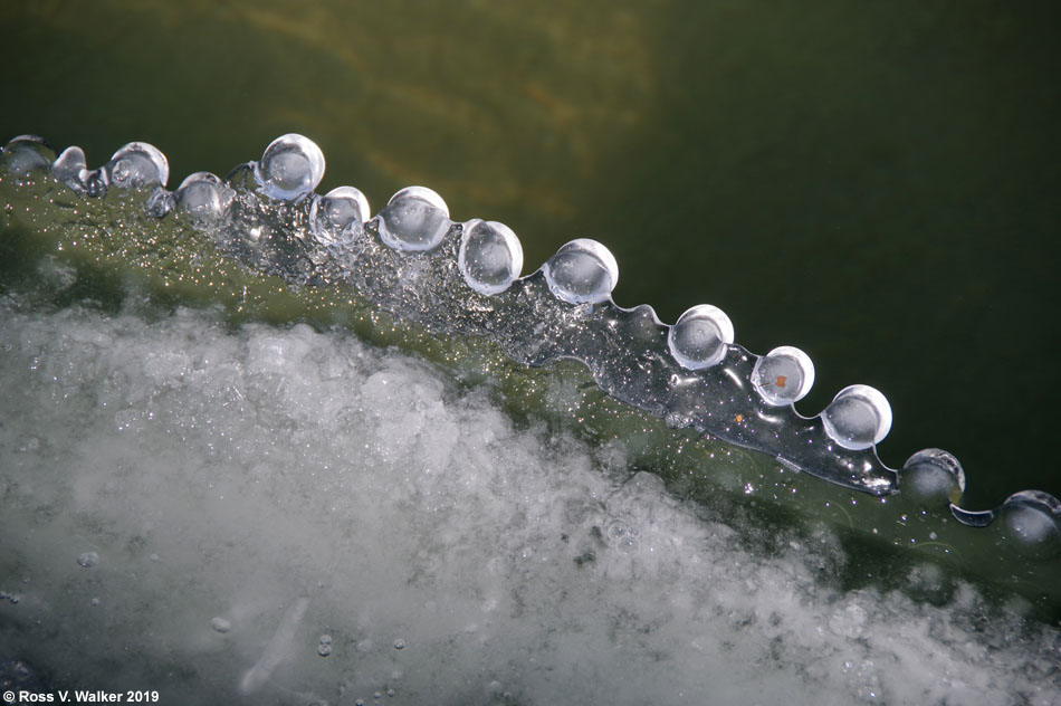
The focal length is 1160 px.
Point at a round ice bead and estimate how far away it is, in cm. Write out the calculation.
Pixel: (489, 256)
Edges: (481, 220), (496, 293)
Apparent span = √((496 - 481)² + (293 - 220)²) = 75 px
Physical span ≈ 1.0 cm
Depth = focal length × physical span / apparent span = 1160 × 1.0 / 75 = 15.5 cm
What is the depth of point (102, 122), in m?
0.185
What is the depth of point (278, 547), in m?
0.152
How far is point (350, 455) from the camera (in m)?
0.155
